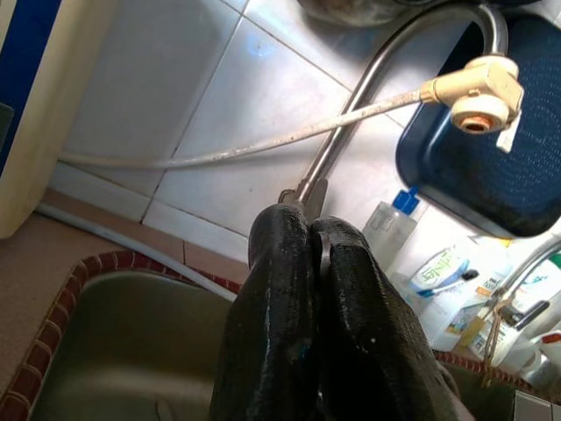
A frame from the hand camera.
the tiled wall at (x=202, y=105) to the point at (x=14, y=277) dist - 10.0 in
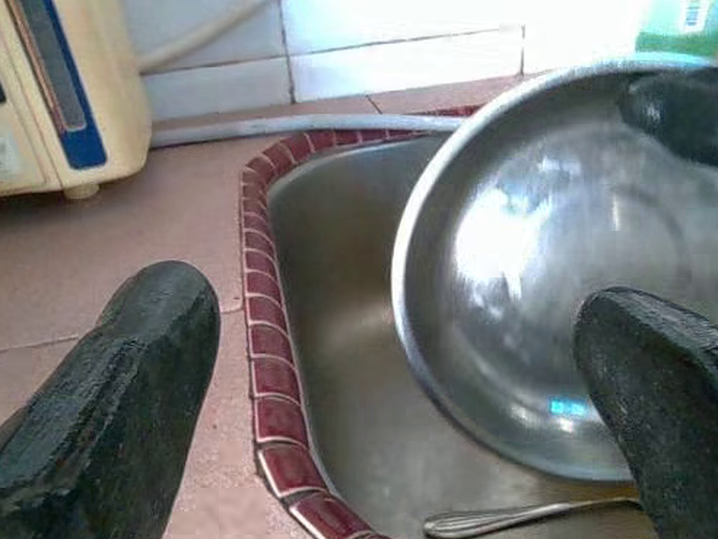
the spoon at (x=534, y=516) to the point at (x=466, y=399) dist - 5.9 in
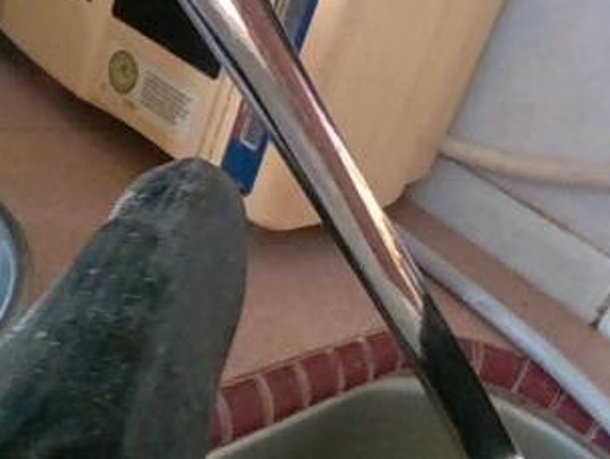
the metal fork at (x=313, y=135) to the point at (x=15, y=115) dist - 13.2 in
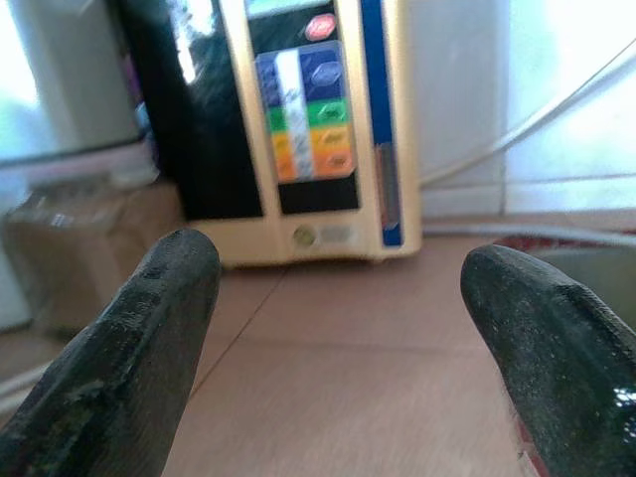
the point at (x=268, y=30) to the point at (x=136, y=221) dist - 7.1 in
